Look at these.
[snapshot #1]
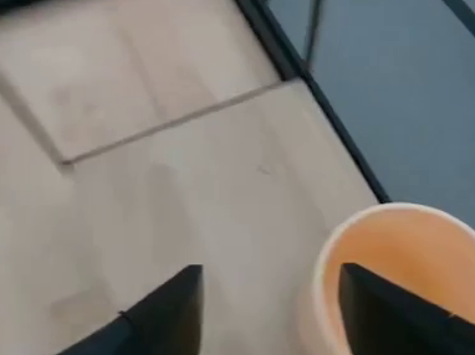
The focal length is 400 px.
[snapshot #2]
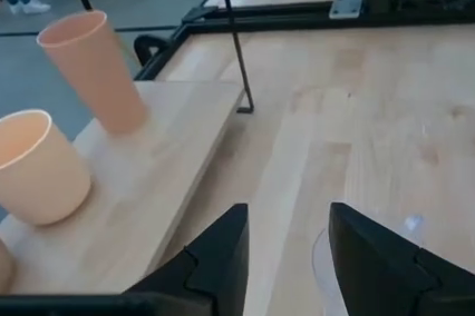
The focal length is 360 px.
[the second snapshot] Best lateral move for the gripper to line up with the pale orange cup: left.
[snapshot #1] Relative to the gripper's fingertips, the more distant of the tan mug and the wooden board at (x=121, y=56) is the wooden board.
